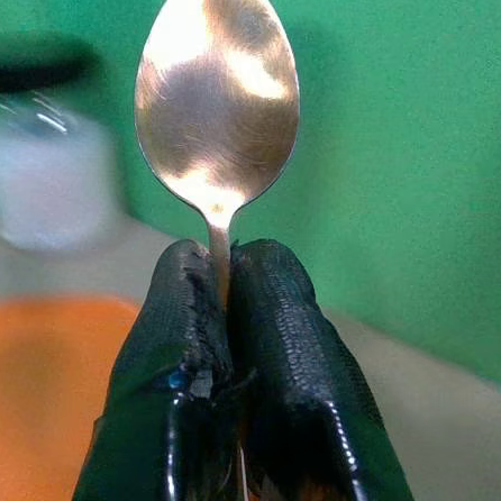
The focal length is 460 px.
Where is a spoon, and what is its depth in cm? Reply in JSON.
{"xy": [216, 85], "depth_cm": 11.2}
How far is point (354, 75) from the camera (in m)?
0.219
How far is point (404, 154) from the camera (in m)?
0.218
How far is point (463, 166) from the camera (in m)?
0.203
